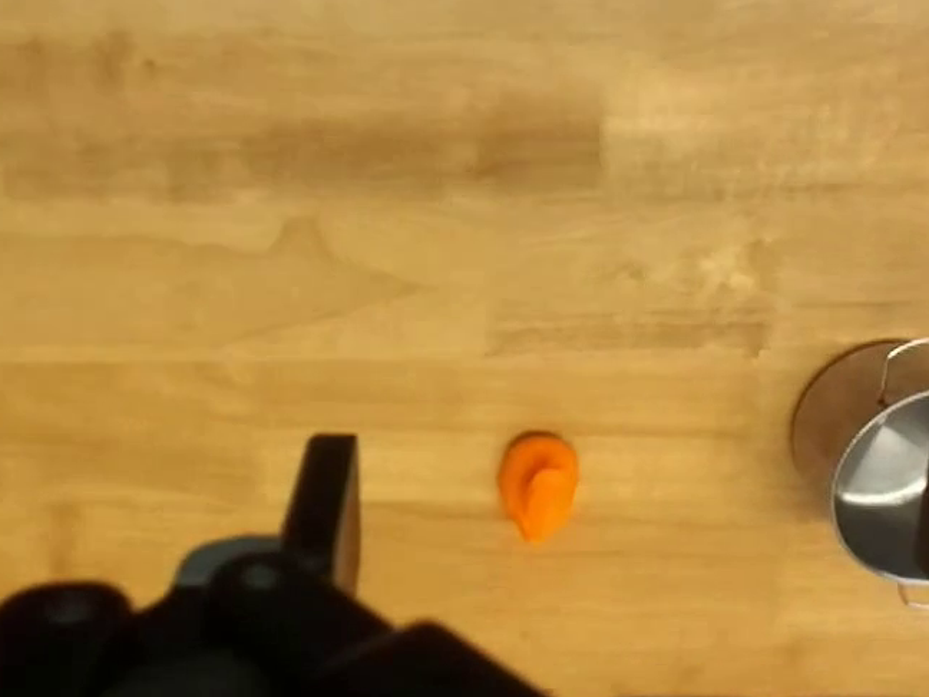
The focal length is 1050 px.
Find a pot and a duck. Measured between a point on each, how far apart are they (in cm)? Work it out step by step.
Pot: pixel (876, 472), depth ~ 51.8 cm
Duck: pixel (539, 489), depth ~ 48.7 cm
Gap in the image plane ~ 16.9 cm
Depth gap = 51.8 - 48.7 = 3.1 cm
Distance = sqrt(gap in the image plane**2 + depth gap**2) = sqrt(16.9**2 + 3.1**2) = 17.2 cm
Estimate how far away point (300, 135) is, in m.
0.470
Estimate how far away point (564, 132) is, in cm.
46.7
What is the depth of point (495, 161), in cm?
47.2
